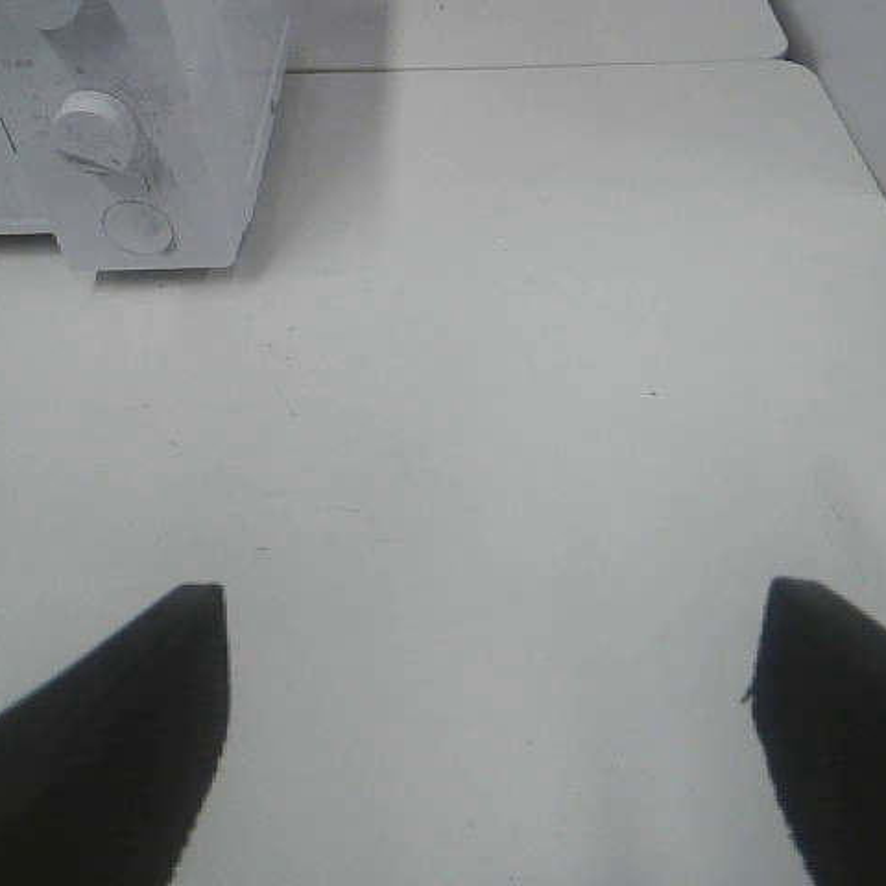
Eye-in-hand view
**Question:** Which direction in the camera image, right or left, would you advise sending the gripper so it ends up nearer the round button located at [137, 229]?
**Answer:** Left.

**Question:** Which side of centre, right or left, is the only one the part of the microwave located at [100, 124] is present in?
**Answer:** Left.

**Question:** If this photo were mirrored horizontally, on which side of the round button located at [137, 229] would the gripper appear, right or left?
**Answer:** Left.

